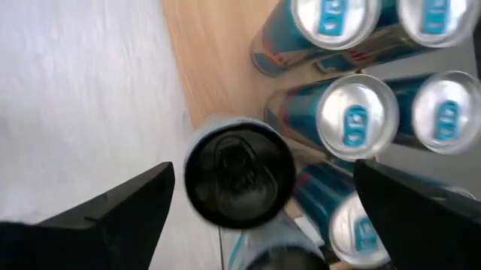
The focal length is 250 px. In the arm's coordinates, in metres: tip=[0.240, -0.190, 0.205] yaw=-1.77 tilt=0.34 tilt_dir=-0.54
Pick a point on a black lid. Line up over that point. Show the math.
Black lid: pixel (240, 174)
Where the gripper would land: (257, 170)
Offset right in the picture: about -0.009 m
Offset up in the picture: about -0.002 m
Picture right, in the arm's axes = (cos(yaw), sin(yaw)) = (cos(-1.77), sin(-1.77)) = (-0.198, -0.980)
Picture up, in the arm's axes = (-sin(yaw), cos(yaw)) = (0.980, -0.198)
Move = offset right * picture right + offset up * picture up = -0.009 * (-0.198, -0.980) + (-0.002) * (0.980, -0.198) = (0.000, 0.009) m
New position = tip + move = (0.240, -0.190) + (0.000, 0.009) = (0.240, -0.181) m
Length of the move = sqrt(0.000^2 + 0.009^2) = 0.009 m
Already lined up (within 0.02 m)? 0.009 < 0.02, so yes
